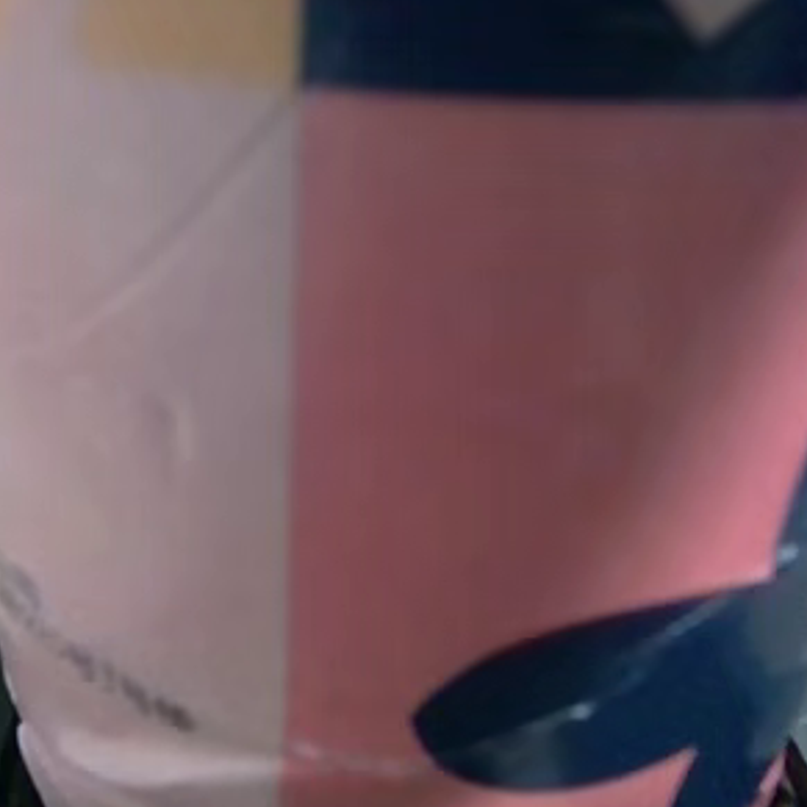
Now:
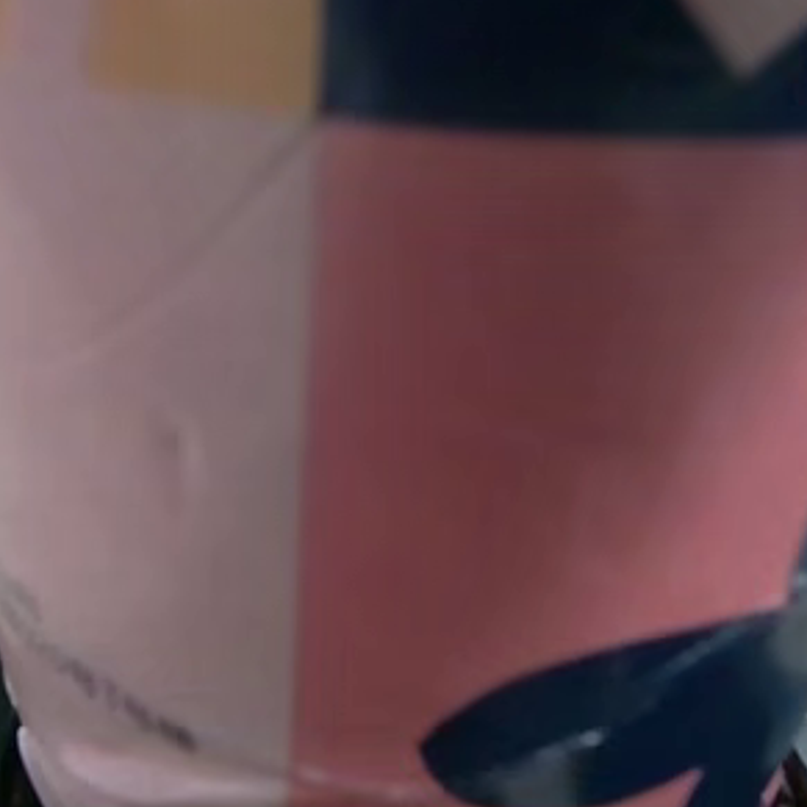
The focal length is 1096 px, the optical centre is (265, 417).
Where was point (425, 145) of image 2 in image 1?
moved
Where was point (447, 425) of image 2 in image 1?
moved
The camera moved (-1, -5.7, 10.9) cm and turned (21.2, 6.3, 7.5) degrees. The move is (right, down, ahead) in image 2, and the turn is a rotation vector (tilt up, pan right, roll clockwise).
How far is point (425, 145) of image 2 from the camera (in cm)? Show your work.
In image 1: it moved, so can't triangulate
Depth ≈ 4.2 cm
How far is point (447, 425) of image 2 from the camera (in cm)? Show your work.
In image 1: it moved, so can't triangulate
Depth ≈ 4.7 cm
